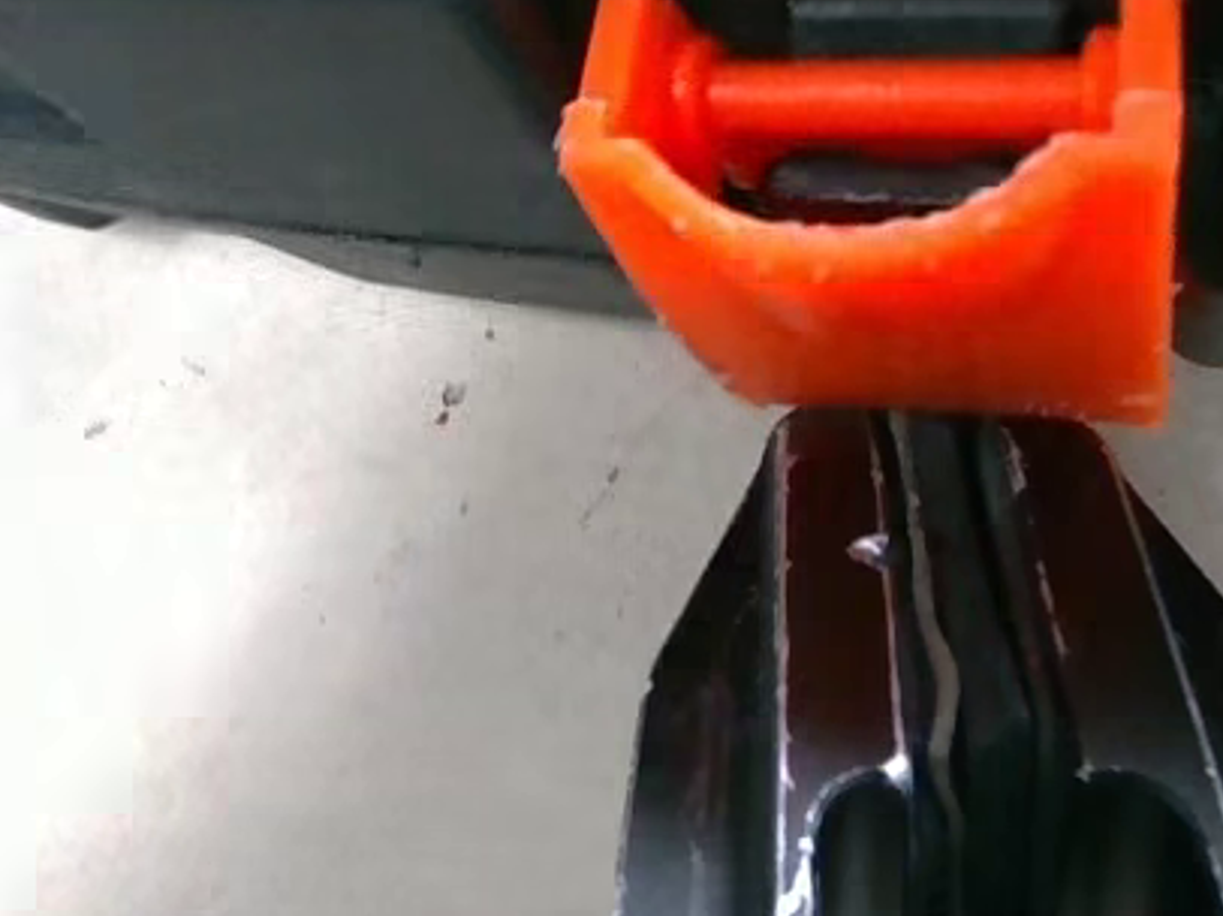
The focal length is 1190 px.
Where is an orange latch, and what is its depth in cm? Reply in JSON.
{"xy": [1019, 299], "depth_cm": 5.8}
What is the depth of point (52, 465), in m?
0.119
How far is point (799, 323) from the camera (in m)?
0.061
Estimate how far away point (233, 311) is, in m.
0.120
